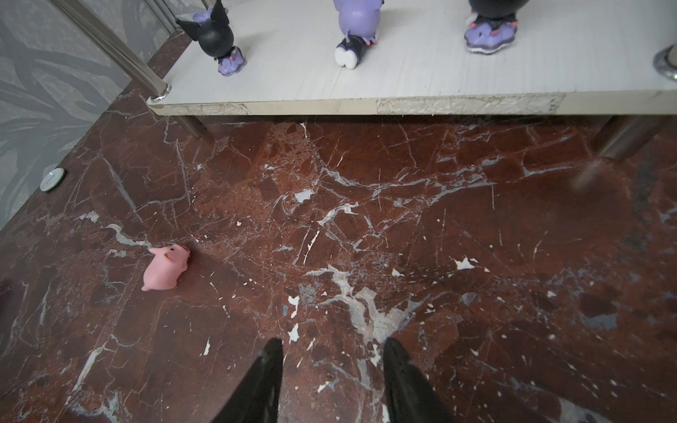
the purple toy at x=358, y=27 offset from fingertips along pointing direction: 0.179 m
shift to point the gripper at the purple toy at x=358, y=27: right: 0.021 m, up: 0.129 m
side offset from the gripper to the pink pig: left: 0.162 m
tool tip to the pink pig along axis: 0.125 m
